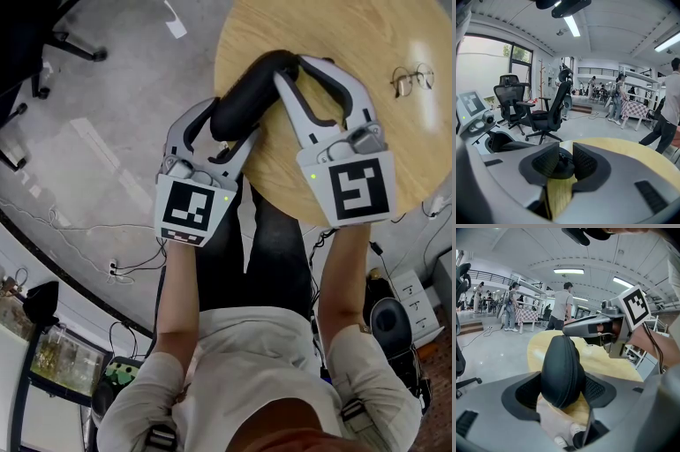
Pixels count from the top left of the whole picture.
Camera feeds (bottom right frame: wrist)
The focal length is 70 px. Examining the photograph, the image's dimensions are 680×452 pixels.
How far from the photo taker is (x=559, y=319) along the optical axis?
52.74 inches

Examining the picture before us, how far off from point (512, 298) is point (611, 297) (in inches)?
191.12

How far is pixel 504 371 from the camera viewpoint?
64.8 cm

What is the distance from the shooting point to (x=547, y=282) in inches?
128.12

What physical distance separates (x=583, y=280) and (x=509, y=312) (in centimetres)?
353.4

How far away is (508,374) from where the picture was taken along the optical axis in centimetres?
65.1

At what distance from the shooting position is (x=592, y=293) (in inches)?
147.27

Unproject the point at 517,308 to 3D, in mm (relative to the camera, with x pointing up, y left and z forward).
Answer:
(958, 1506, 1547)

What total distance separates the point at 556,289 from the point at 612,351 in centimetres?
573.2

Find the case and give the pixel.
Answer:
(561, 372)

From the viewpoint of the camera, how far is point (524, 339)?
63.62 inches

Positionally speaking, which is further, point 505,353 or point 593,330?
point 505,353

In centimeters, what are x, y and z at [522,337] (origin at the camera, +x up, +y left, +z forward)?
(5.4, 129.3, 162.0)

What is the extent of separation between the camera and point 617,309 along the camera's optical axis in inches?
4.46

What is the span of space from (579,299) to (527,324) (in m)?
4.041

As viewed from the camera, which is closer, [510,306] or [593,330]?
[593,330]

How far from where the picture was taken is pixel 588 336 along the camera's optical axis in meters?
0.136

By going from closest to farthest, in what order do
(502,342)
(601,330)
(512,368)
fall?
(601,330) < (512,368) < (502,342)
